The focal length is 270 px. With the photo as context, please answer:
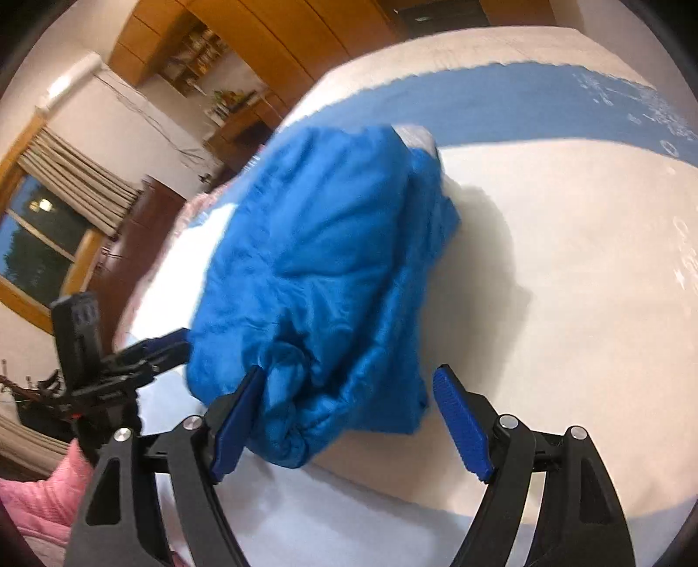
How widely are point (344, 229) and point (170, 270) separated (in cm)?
74.0

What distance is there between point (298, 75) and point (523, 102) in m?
2.06

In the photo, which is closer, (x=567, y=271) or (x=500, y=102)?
(x=567, y=271)

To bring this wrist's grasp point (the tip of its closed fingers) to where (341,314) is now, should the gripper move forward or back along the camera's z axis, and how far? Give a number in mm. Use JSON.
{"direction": "back", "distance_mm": 20}

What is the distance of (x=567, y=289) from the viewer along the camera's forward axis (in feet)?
0.49

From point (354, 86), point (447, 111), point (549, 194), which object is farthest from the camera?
point (354, 86)

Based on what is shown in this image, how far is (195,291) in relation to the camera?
1.523 feet

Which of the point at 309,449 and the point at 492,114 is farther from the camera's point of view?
the point at 492,114

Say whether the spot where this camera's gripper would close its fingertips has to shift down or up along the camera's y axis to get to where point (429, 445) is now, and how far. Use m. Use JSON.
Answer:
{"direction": "down", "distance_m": 0.069}

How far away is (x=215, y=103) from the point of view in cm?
225.8

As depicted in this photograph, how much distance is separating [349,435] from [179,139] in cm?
322.4

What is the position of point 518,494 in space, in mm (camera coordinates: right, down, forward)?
(40, 47, 40)

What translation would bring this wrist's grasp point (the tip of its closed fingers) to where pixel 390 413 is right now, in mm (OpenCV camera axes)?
(21, 28, 5)

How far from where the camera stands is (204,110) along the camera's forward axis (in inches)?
86.76

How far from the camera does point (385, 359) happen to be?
0.381 feet

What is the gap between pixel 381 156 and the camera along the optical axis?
117 mm

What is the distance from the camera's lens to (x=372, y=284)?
11.6cm

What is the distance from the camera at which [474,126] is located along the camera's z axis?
0.27m

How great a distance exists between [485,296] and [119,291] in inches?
106.48

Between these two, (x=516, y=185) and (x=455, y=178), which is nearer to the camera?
(x=516, y=185)

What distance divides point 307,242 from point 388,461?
0.16 m

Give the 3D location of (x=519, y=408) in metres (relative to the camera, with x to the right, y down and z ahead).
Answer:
(0.113, 0.075, 0.140)

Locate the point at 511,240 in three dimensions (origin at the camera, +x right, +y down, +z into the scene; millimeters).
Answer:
(135, -46, 192)

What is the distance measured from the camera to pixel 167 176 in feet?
6.89

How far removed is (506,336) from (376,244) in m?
0.12

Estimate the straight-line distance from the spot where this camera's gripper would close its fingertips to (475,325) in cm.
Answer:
10.7

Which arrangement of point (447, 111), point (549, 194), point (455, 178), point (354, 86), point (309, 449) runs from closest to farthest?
1. point (309, 449)
2. point (549, 194)
3. point (455, 178)
4. point (447, 111)
5. point (354, 86)
